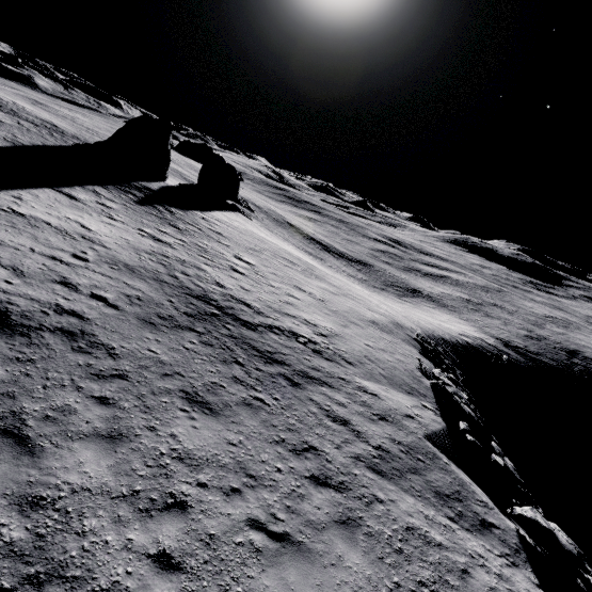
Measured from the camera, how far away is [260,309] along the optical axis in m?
17.5

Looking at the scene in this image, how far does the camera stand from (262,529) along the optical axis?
726cm

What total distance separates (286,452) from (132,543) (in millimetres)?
4297

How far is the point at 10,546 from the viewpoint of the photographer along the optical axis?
5.35m

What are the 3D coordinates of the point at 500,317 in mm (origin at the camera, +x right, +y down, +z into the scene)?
(47351, 4996, 79604)

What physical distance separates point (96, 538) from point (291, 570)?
12.1 feet

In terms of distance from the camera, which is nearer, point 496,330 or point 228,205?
point 228,205

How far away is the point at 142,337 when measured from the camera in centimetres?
1146

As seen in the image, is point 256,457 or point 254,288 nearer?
point 256,457

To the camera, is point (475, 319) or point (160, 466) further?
point (475, 319)

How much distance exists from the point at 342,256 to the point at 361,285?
18721 mm

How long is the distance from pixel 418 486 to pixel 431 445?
2686mm

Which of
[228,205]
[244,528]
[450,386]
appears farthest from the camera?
[228,205]

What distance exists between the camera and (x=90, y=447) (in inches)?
289

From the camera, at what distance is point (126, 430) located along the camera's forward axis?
809 cm

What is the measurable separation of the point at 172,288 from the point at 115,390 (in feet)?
23.6

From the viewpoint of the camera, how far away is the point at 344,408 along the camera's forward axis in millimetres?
12571

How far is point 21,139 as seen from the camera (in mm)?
27034

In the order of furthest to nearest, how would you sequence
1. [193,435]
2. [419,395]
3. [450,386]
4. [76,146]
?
[76,146] > [450,386] > [419,395] > [193,435]

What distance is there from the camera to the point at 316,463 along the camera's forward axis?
9.54 meters

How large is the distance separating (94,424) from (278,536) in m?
4.88

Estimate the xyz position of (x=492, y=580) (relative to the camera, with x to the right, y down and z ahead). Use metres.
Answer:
(4.80, 6.97, 8.40)

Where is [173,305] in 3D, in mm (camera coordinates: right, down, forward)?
(-5128, 412, 14194)
